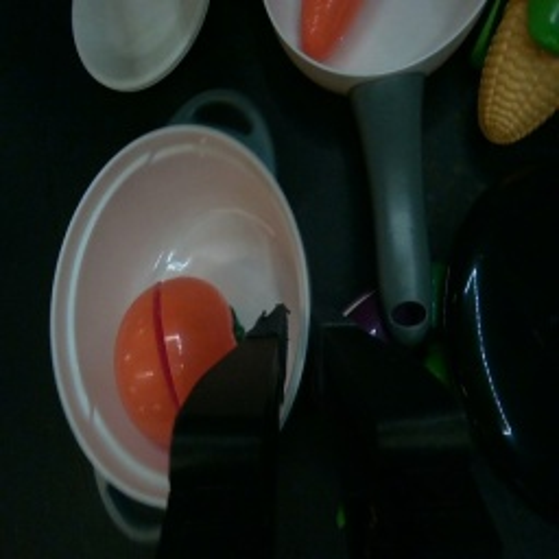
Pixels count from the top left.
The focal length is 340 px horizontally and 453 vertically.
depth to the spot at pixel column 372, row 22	18.3 cm
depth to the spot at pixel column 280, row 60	20.3 cm
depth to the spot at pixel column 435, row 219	16.8 cm
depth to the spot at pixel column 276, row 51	20.5 cm
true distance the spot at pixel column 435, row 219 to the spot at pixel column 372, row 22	8.7 cm
